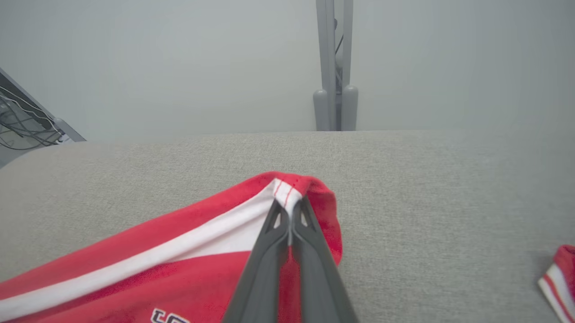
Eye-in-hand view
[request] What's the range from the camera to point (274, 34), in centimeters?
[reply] The camera is 48.8 centimeters from point (274, 34).
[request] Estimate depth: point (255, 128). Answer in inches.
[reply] The depth is 27.8 inches.
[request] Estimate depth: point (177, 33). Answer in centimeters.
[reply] I'd estimate 51.4 centimeters.
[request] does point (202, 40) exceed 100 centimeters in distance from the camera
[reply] no
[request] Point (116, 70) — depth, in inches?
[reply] The depth is 24.0 inches.
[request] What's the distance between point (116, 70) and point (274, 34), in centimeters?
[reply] Approximately 46.6 centimeters.
